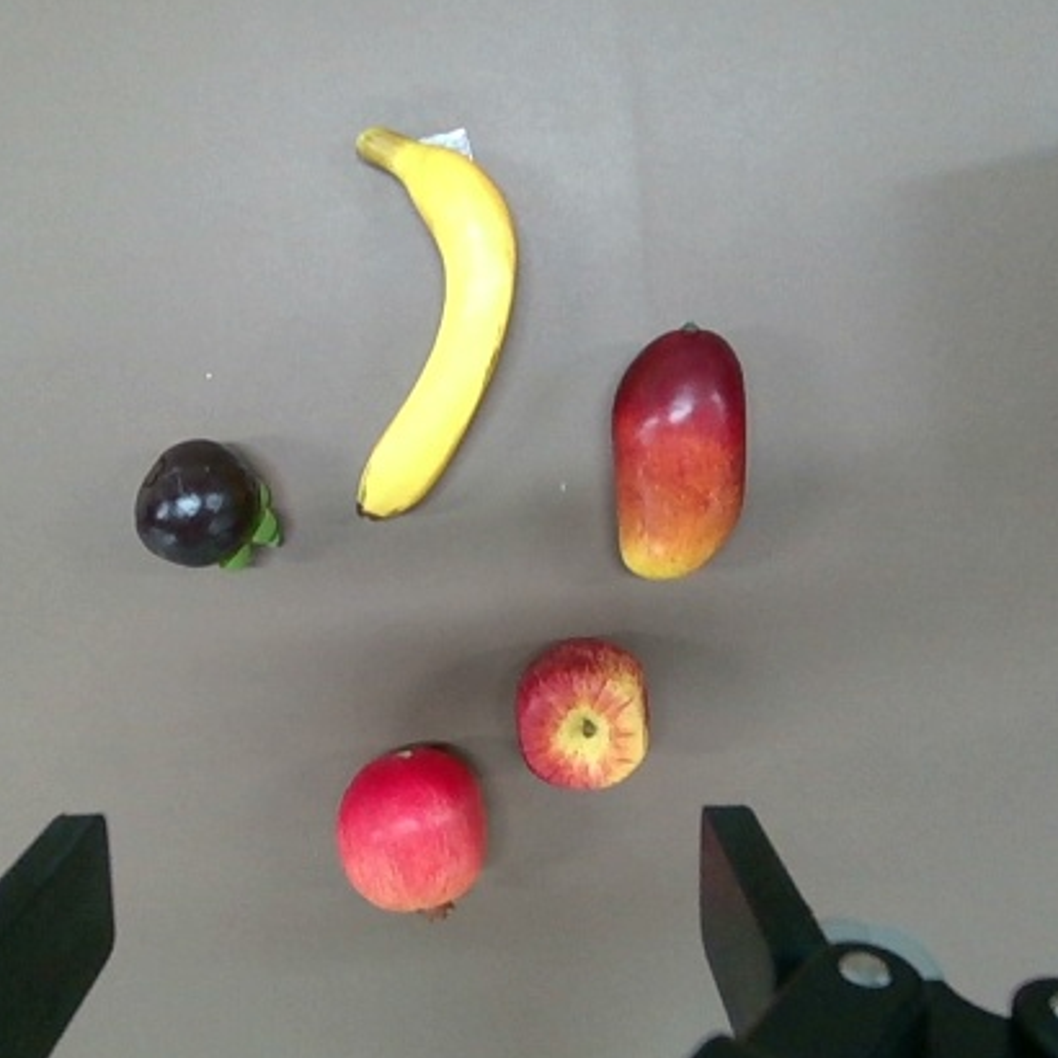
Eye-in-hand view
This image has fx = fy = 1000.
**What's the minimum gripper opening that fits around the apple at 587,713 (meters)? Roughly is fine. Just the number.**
0.06

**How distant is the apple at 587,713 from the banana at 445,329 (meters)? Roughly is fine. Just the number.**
0.19

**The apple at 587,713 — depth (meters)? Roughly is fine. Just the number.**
0.47

